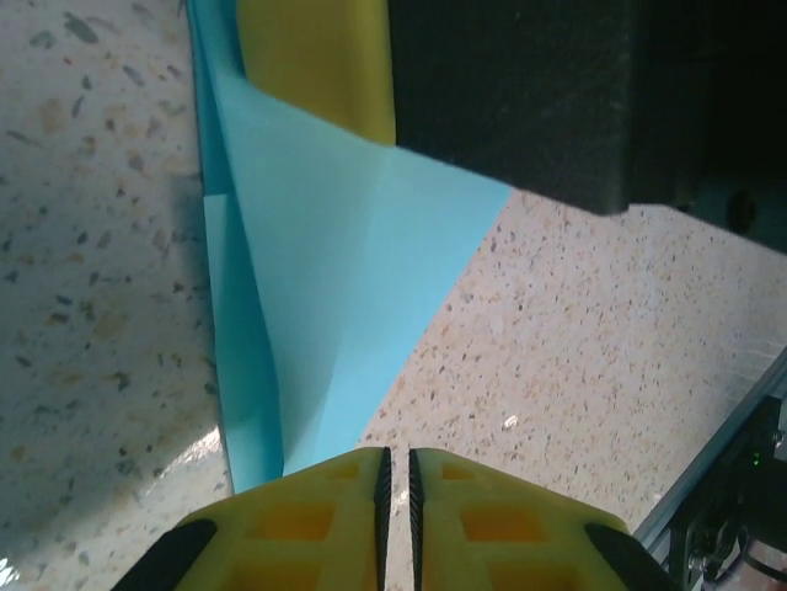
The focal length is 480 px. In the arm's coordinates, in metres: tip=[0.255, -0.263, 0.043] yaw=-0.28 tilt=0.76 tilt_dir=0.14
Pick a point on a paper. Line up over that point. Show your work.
Paper: at (346, 283)
Where the gripper would land: (310, 413)
Error right in the image ≈ 0.012 m
Error up in the image ≈ 0.031 m
Image right, in the arm's axes = (cos(yaw), sin(yaw)) = (cos(-0.28), sin(-0.28)) = (0.961, -0.276)
Image up, in the arm's axes = (-sin(yaw), cos(yaw)) = (0.276, 0.961)
Move = error right × image right + error up × image up = 0.012 × (0.961, -0.276) + 0.031 × (0.276, 0.961) = (0.020, 0.026) m
New position = tip + move = (0.255, -0.263) + (0.020, 0.026) = (0.275, -0.237) m
Length of the move = √(0.020² + 0.026²) = 0.033 m
Lined up to begin with (within 0.02 m)? 0.033 ≥ 0.02, so no
